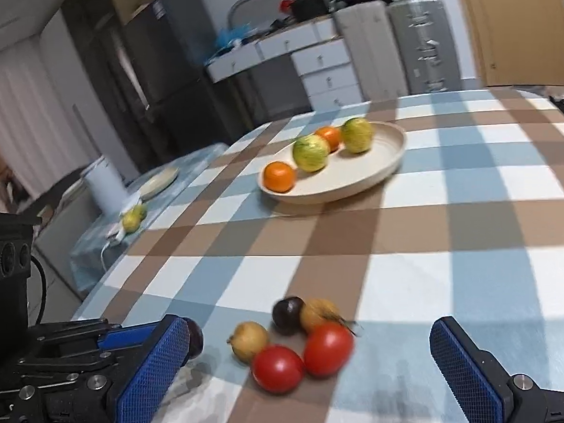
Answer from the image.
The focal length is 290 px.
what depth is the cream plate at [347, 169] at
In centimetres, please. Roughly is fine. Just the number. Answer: 37
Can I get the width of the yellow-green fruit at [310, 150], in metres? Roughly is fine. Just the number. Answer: 0.05
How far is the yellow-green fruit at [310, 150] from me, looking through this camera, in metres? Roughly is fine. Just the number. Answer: 0.36
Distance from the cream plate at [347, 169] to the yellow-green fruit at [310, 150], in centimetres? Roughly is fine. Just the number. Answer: 5
